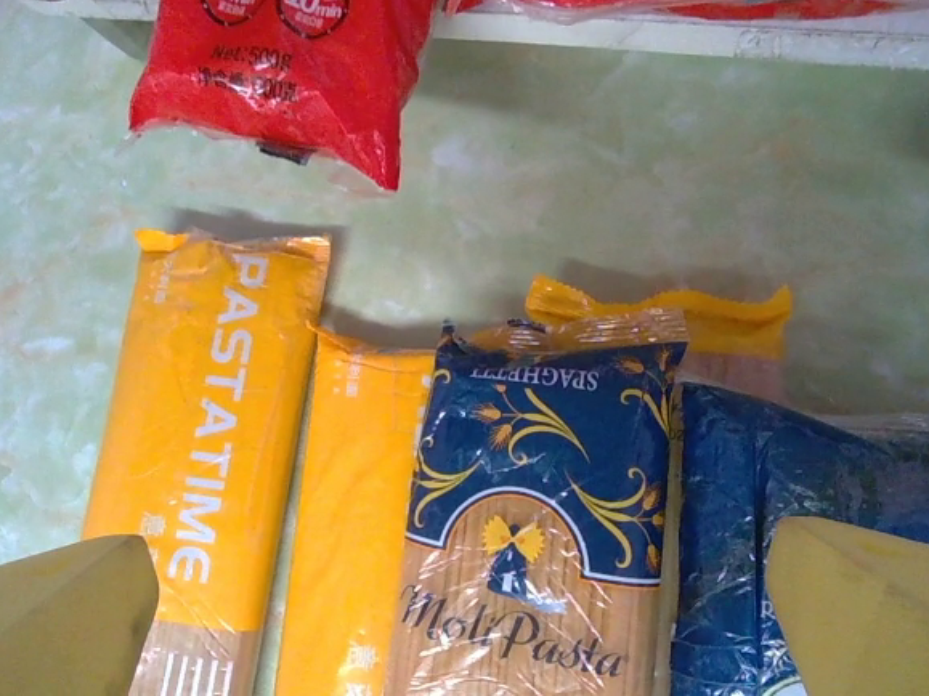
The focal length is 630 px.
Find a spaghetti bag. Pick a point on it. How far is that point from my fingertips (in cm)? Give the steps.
Where the fingertips would meet: at (459, 556), depth ≈ 9.3 cm
Spaghetti bag: at (530, 584), depth ≈ 18.1 cm
Forward = object depth - fingertip depth = 18.1 - 9.3 = 8.8 cm
Right of the fingertips ≈ 2.2 cm
Down from the fingertips ≈ 4.3 cm
Total distance = √(forward² + right² + down²) = √(8.8² + 2.2² + 4.3²) = 10.0 cm
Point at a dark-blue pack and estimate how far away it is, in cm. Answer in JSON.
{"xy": [761, 464], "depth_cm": 16.9}
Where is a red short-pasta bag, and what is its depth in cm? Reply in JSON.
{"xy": [291, 34], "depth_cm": 17.0}
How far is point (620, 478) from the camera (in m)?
0.182
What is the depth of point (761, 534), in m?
0.166
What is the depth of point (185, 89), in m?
0.171
